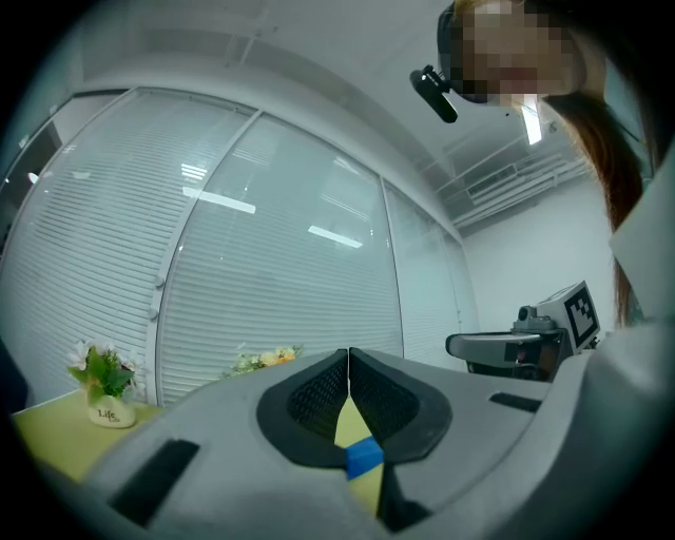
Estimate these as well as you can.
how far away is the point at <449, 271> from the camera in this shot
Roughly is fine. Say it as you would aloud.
one hundred sixty-four centimetres
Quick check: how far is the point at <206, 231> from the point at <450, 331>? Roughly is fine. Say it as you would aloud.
one hundred eighty-four centimetres
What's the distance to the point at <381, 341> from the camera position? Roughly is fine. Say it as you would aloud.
seventy-six centimetres
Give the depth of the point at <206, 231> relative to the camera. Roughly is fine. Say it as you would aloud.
forty-five centimetres
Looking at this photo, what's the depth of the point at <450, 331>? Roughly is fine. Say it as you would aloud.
one hundred twenty-six centimetres
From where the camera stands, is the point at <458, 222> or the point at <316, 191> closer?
the point at <316, 191>
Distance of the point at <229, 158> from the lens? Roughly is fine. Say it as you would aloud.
fifty-five centimetres
